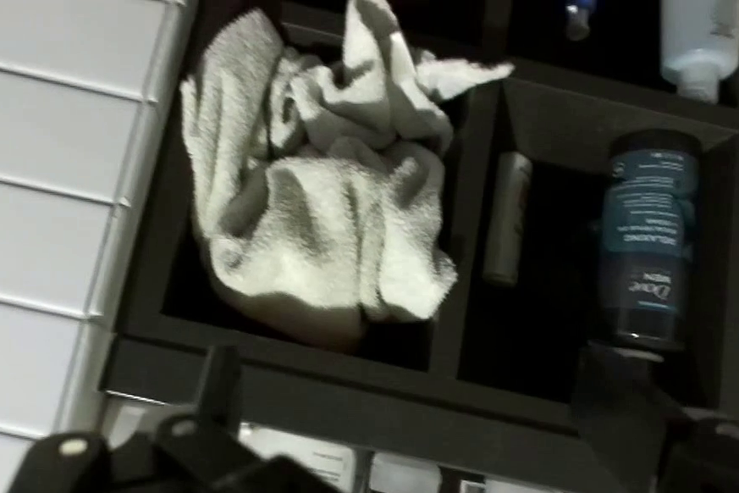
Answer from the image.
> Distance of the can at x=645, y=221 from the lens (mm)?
471mm
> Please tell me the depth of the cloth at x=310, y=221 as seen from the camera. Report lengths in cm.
41.8cm
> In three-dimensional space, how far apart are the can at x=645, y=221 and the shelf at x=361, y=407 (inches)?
10.4in
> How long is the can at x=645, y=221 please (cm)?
17.0cm
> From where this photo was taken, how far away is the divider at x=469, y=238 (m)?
0.445m
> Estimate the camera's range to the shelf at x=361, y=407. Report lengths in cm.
41.3cm
